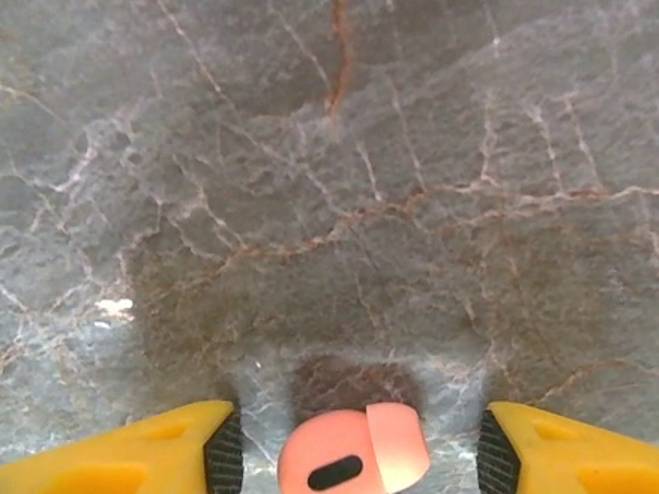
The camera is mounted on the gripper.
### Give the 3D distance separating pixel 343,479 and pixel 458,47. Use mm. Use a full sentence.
Taking depth into account, pixel 343,479 and pixel 458,47 are 59 millimeters apart.

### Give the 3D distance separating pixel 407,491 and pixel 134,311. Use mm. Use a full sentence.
Taking depth into account, pixel 407,491 and pixel 134,311 are 54 millimeters apart.

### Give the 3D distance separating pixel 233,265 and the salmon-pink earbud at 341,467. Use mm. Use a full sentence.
Taking depth into account, pixel 233,265 and the salmon-pink earbud at 341,467 are 32 millimeters apart.

